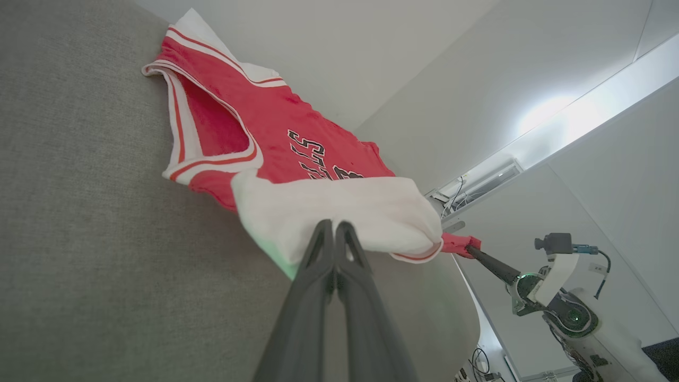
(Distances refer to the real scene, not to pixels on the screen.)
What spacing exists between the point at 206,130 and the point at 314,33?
0.426 metres

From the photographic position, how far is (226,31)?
18.95 inches

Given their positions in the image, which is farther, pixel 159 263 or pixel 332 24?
pixel 332 24

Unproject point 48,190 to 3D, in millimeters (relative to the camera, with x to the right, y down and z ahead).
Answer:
(-163, 5, 137)

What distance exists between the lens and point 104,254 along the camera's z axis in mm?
141

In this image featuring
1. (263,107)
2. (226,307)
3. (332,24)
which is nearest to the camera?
(226,307)

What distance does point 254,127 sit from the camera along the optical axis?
28.8 centimetres

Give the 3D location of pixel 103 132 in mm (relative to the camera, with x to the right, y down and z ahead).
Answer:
(-164, -35, 175)

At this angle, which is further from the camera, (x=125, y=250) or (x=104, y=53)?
(x=104, y=53)

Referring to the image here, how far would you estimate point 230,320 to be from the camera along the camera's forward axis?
0.567 feet

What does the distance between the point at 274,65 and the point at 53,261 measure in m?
0.542

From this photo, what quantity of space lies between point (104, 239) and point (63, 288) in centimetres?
3.1

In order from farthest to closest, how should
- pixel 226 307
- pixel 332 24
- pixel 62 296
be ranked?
pixel 332 24
pixel 226 307
pixel 62 296

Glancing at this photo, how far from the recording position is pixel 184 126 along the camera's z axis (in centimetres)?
21.6

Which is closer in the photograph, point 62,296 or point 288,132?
point 62,296

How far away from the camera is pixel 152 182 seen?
0.591ft

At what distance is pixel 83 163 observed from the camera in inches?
6.14

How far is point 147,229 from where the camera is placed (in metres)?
0.163

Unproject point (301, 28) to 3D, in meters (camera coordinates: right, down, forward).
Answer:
(-0.079, -0.318, 0.531)

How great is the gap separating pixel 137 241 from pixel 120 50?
191mm

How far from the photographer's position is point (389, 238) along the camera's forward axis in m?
0.140

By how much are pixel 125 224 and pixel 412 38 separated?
71.2cm

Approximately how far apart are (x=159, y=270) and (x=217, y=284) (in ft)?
0.123
